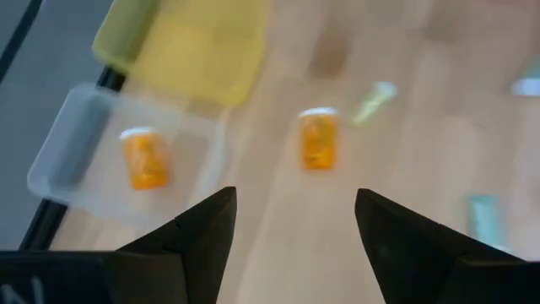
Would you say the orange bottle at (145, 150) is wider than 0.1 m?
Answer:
No.
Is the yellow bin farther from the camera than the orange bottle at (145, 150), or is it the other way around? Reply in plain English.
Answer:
The yellow bin.
